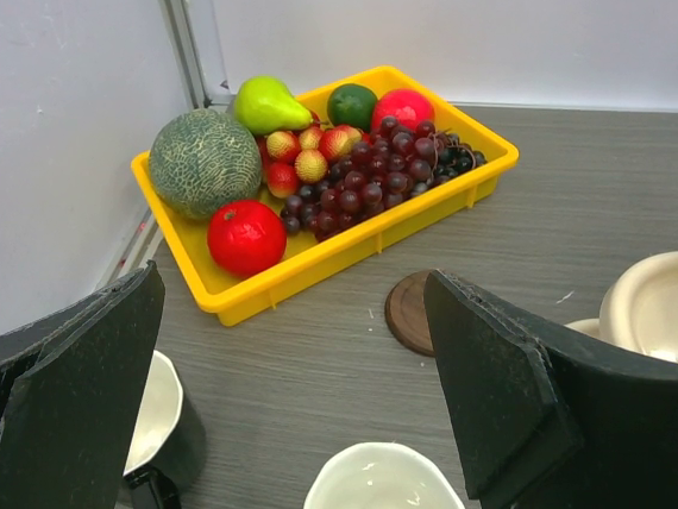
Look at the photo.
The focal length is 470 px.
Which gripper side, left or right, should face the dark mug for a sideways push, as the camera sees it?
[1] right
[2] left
[2]
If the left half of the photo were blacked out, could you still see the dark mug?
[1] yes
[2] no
[2]
